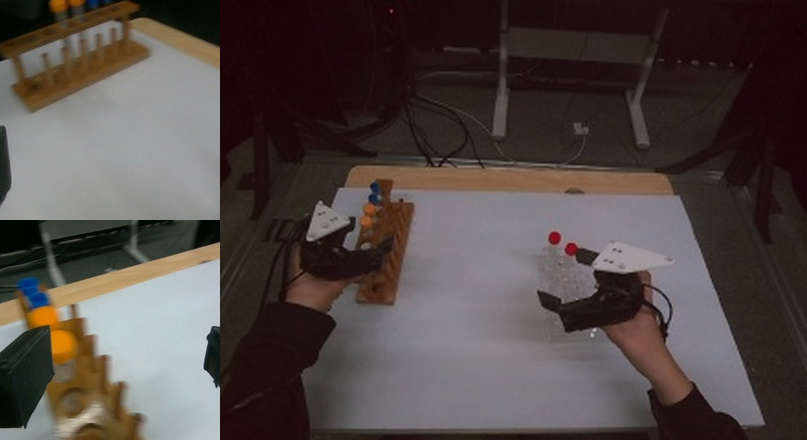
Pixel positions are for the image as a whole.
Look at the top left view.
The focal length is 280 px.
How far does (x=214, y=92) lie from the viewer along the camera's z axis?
16.27 inches

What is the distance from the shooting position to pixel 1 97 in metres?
0.434

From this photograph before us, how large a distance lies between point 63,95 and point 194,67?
0.224m

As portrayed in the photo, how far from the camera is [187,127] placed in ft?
1.184

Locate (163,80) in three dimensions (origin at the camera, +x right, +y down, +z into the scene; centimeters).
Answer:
(8.7, -4.8, 44.6)

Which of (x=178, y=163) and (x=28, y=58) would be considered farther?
(x=28, y=58)

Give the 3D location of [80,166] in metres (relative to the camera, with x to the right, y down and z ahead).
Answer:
(-0.035, 0.067, 0.323)

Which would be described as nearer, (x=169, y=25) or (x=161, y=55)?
(x=161, y=55)

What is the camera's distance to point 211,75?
448 millimetres

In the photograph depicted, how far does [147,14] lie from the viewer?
161.5 cm

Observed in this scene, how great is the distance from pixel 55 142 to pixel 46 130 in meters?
0.026

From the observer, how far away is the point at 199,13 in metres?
1.532

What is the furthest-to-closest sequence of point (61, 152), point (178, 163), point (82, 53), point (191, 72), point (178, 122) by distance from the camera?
point (191, 72) → point (82, 53) → point (178, 122) → point (61, 152) → point (178, 163)

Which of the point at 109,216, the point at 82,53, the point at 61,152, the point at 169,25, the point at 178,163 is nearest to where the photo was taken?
the point at 109,216

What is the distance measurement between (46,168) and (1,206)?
0.062 meters

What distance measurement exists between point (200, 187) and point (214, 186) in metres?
0.015

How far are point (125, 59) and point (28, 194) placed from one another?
274mm

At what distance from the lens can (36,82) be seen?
433 millimetres

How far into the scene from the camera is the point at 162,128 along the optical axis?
0.362m

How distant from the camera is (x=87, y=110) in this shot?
39.8cm

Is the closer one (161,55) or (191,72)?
(191,72)

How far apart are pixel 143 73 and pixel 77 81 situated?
112 mm

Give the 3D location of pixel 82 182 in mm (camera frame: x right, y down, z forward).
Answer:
(-30, 81, 304)
